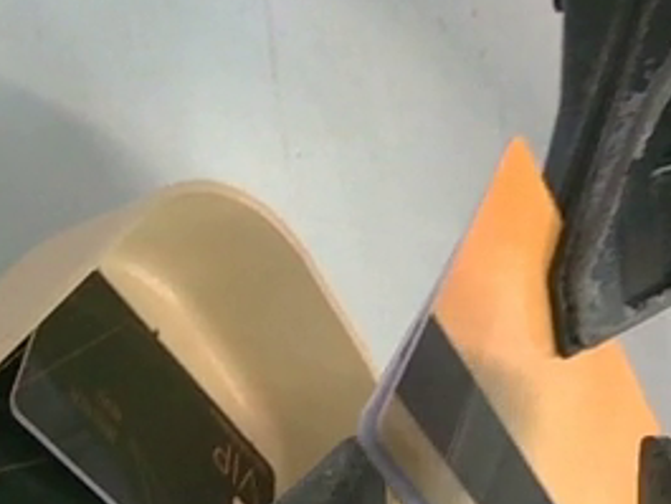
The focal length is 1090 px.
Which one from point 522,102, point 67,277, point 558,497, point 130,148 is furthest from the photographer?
point 522,102

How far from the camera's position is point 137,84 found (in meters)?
0.305

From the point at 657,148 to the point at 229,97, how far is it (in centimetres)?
17.9

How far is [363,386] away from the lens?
0.276m

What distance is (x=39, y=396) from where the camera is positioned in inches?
8.50

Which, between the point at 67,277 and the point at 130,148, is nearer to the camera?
the point at 67,277

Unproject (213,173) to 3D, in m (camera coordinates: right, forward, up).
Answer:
(-0.033, 0.319, 0.022)

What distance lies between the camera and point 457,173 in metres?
0.440

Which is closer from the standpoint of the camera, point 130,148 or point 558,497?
point 558,497

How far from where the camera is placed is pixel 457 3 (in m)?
0.485

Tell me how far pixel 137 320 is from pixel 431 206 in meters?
0.180

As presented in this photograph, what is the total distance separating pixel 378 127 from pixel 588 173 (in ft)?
0.764

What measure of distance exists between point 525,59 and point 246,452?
12.44 inches

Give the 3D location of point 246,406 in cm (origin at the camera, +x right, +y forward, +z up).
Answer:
(-2.2, 28.7, -4.0)

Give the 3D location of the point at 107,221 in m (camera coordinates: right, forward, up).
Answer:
(-0.045, 0.233, 0.006)

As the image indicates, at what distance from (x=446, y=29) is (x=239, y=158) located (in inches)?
6.89

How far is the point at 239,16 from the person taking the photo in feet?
1.149

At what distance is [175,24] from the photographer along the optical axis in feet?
1.066

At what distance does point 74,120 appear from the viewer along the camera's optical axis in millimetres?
281

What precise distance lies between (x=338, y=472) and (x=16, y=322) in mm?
95

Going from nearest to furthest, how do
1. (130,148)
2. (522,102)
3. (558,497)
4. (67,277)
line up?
1. (558,497)
2. (67,277)
3. (130,148)
4. (522,102)

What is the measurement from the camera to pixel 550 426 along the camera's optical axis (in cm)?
16.4
